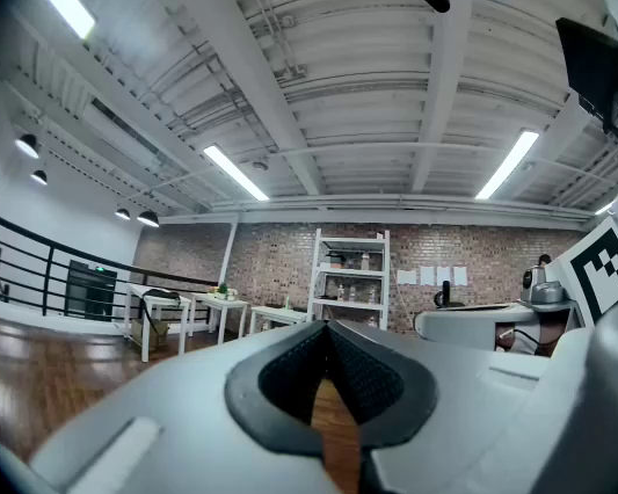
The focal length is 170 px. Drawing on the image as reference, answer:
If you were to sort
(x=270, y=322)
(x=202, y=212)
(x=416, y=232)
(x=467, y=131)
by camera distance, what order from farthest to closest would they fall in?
(x=202, y=212) → (x=270, y=322) → (x=416, y=232) → (x=467, y=131)

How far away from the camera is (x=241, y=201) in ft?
10.847

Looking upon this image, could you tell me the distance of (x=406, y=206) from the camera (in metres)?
2.496

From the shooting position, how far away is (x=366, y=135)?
71.67 inches

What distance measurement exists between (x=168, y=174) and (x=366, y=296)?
425.8cm

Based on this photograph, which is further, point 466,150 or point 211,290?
point 211,290

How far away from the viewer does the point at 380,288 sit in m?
2.555

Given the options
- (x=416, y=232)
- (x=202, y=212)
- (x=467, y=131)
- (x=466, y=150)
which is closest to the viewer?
(x=467, y=131)

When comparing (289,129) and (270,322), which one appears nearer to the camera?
(289,129)

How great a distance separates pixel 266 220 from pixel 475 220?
4037 millimetres

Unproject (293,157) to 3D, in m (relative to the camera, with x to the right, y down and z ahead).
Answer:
(-0.198, -1.092, 1.977)

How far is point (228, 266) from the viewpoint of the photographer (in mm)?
3704

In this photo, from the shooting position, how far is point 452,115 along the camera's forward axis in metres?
1.200

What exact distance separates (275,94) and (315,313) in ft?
9.587

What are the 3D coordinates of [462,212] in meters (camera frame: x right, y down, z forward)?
(2.624, -0.567, 2.331)

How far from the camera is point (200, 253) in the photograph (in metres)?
4.163

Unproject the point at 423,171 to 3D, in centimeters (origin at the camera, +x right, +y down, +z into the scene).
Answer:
(143.7, -95.6, 181.1)

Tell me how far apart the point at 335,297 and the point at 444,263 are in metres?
1.844

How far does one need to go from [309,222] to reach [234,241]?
1.788 meters

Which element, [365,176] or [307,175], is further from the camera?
[365,176]

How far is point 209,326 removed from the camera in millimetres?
3137

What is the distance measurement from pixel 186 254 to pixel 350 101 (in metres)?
5.093

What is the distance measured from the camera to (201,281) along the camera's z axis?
3.218 m
